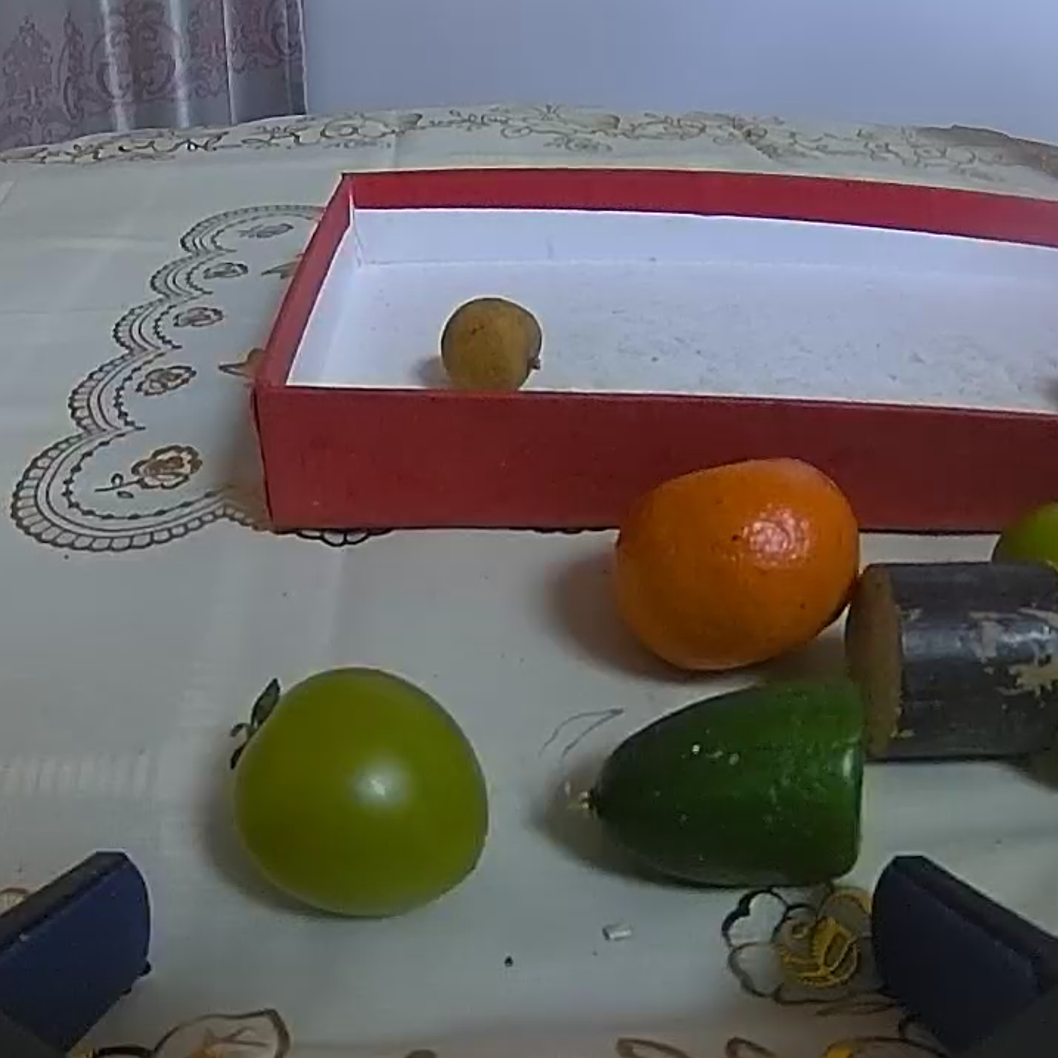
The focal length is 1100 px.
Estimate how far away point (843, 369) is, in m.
0.318
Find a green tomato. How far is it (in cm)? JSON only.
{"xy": [356, 790], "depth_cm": 14.1}
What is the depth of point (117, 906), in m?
0.128
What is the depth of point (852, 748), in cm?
14.9
